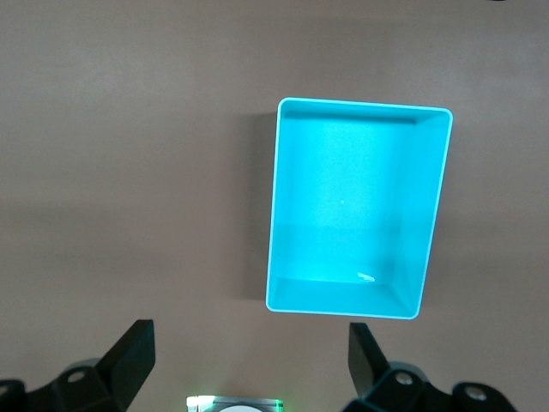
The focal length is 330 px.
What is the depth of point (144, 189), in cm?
57.2
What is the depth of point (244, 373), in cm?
65.2
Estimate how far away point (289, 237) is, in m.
0.592
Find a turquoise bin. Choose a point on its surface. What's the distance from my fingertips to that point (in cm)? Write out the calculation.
Where the fingertips would meet: at (254, 328), depth ~ 16.4 cm
Turquoise bin: at (358, 166), depth ~ 56.1 cm
Ahead = object depth - fingertip depth = 56.1 - 16.4 = 39.7 cm
Right of the fingertips ~ 15.0 cm
Down from the fingertips ~ -12.8 cm
Straight-line distance = sqrt(ahead**2 + right**2 + down**2) = sqrt(39.7**2 + 15.0**2 + (-12.8)**2) = 44.3 cm
